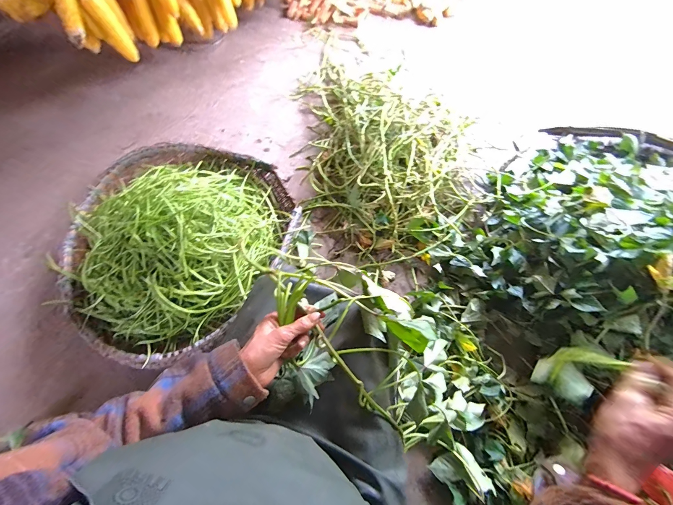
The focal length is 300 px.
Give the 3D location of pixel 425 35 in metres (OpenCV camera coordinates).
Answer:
(0.451, -1.100, 1.512)

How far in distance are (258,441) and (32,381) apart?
1.095 m

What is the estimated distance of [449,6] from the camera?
4.983 ft

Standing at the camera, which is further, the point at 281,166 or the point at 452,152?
the point at 281,166

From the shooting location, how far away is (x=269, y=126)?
1277 mm

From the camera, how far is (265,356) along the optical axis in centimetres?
37.8

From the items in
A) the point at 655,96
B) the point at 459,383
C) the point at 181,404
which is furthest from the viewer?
the point at 655,96

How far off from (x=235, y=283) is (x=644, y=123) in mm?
1604

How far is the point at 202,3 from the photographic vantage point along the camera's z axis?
119.9 centimetres

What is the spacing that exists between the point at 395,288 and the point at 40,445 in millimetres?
898

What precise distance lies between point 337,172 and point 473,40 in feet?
3.558

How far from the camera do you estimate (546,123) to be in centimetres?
123.6

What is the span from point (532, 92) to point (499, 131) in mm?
325

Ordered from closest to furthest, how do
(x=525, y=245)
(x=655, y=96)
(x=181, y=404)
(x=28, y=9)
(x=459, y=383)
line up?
(x=181, y=404), (x=459, y=383), (x=525, y=245), (x=28, y=9), (x=655, y=96)

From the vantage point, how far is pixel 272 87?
52.56 inches

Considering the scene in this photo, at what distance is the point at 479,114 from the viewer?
1.296 metres

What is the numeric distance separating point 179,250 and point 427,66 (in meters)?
1.386

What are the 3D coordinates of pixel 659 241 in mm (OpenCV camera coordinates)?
(755, -25, 696)

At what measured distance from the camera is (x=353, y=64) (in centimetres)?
141.1

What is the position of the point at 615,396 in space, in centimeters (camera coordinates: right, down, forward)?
(31.0, 16.0, 33.1)

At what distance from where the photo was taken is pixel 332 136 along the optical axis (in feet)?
3.942

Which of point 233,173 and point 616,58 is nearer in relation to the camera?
point 233,173

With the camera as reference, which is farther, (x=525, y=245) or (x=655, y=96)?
(x=655, y=96)
